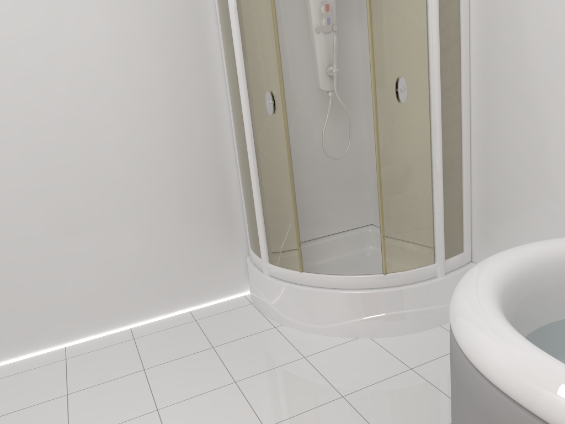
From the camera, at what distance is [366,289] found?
2277mm

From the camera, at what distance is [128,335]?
2.60 meters

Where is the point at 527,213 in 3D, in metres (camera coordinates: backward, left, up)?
(-2.08, -1.04, -0.01)

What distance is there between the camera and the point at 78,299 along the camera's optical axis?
2.55m

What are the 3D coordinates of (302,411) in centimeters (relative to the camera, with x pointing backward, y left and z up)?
(-186, -8, -76)

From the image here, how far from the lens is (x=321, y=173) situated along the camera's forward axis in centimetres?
297

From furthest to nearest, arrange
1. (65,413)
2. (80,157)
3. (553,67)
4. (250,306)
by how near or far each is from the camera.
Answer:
(250,306), (80,157), (65,413), (553,67)

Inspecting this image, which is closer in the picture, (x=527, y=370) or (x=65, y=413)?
(x=527, y=370)

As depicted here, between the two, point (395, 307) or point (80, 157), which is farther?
point (80, 157)

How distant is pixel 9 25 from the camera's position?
2.19 meters

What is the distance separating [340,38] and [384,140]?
40.6 inches

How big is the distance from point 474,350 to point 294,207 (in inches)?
52.2

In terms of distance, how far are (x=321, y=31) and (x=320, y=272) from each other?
4.37 ft

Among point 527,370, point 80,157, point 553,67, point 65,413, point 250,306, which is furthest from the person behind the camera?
point 250,306

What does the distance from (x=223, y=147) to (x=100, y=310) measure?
1.09 meters

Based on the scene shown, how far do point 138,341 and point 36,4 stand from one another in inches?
66.1

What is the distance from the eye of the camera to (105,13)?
7.66ft

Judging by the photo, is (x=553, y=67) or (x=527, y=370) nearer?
(x=527, y=370)

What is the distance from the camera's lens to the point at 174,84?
2.53 meters

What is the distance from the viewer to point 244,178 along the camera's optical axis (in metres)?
2.61

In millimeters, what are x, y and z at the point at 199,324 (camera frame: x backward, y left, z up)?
(-2630, 446, -607)

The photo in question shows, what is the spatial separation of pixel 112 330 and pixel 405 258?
5.25ft

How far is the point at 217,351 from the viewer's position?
235 cm
